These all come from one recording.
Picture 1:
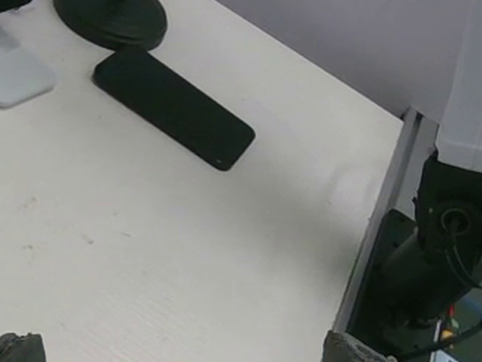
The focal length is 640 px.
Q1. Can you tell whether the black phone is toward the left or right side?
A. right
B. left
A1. B

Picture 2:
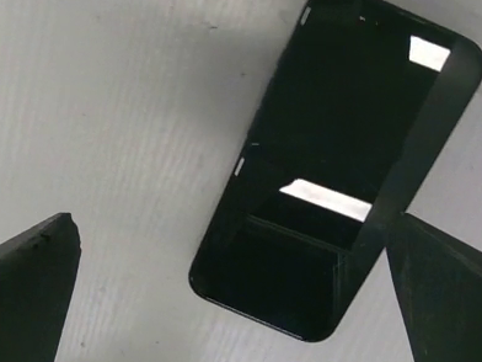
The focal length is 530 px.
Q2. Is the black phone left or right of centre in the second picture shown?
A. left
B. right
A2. B

